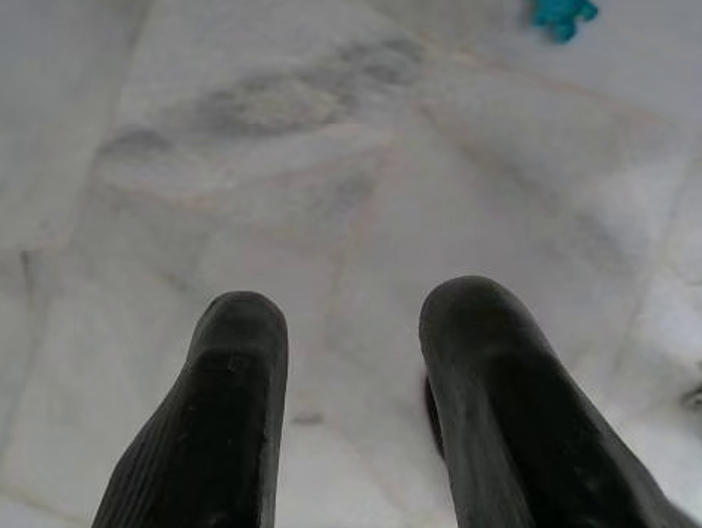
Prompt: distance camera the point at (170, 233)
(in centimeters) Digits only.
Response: 66.8

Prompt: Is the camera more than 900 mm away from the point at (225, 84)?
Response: no

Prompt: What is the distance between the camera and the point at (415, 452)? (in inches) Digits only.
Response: 24.9

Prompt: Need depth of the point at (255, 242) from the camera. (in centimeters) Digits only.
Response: 66.0

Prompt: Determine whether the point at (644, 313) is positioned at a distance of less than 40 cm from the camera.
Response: no

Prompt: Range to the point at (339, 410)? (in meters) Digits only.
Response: 0.641

